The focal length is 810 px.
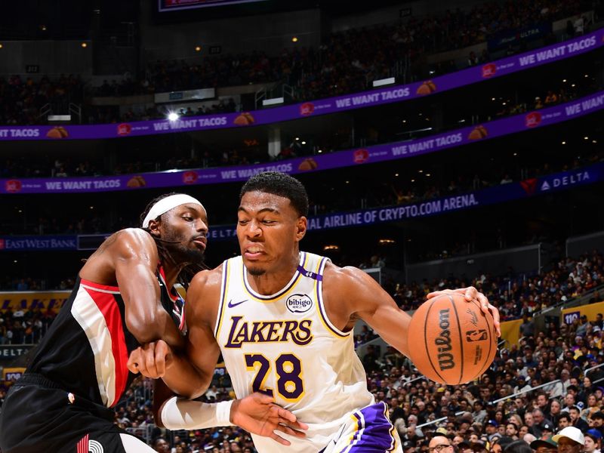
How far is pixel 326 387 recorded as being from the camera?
394 cm

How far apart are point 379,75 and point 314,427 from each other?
30.8 m

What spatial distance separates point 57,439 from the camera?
3893 millimetres

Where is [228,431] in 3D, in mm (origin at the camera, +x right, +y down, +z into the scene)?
(-1565, 4359, 17312)

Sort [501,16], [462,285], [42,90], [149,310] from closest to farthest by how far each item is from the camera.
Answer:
1. [149,310]
2. [462,285]
3. [501,16]
4. [42,90]

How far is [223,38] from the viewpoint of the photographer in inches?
1623

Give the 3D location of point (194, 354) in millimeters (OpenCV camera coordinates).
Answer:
(-556, 662, 4211)

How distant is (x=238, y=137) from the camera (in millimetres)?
38062

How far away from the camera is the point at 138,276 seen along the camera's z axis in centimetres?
386

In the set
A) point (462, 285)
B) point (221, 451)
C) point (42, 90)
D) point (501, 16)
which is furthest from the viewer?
point (42, 90)

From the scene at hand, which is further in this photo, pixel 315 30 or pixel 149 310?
pixel 315 30

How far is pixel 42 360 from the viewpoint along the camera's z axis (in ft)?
13.3

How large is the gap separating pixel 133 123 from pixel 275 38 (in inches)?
346

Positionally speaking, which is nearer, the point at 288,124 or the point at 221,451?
the point at 221,451

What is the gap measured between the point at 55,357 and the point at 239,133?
1331 inches

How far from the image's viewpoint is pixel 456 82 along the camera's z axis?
1218 inches

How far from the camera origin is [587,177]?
2664 cm

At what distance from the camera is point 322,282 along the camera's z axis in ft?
13.3

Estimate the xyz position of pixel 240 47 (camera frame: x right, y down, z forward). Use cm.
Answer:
(-310, -899, 4100)

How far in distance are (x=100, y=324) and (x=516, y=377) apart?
43.6ft

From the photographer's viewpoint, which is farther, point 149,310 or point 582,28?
point 582,28

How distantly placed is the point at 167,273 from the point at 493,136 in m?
26.6

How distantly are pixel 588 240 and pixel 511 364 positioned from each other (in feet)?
40.5
